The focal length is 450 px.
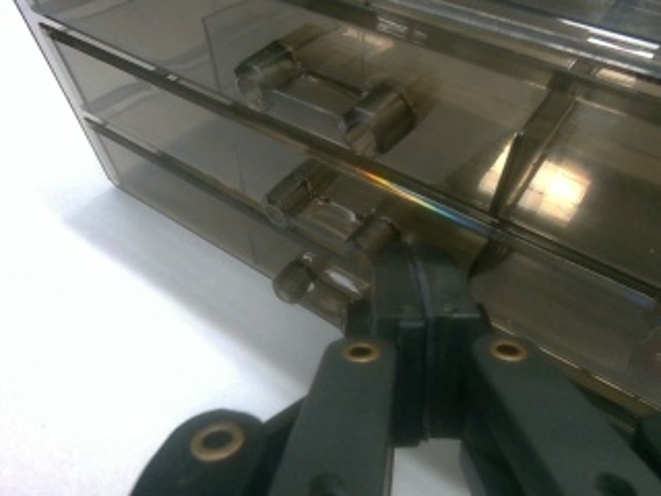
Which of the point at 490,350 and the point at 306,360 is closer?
the point at 490,350

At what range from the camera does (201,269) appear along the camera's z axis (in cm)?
17.2

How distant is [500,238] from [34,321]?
15.5cm

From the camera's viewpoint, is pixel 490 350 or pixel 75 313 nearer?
pixel 490 350

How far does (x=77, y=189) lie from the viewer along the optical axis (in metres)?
0.203

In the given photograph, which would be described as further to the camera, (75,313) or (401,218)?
(75,313)

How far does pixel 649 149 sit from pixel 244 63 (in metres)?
0.072

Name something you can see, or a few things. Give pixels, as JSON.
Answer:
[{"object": "clear bar handle", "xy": [325, 94]}]

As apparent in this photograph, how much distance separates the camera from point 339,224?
0.363 ft

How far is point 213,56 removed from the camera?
0.347 ft

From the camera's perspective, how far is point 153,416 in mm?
139

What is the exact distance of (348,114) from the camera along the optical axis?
0.261 ft

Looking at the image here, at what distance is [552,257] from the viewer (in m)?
0.085

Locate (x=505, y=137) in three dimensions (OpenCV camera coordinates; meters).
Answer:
(0.030, -0.019, 0.074)

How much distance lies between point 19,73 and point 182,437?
28.5 cm

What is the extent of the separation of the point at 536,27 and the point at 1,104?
0.895 ft

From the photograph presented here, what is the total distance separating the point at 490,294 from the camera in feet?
0.282

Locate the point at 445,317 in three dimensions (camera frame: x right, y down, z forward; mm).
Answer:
(19, 11, 73)
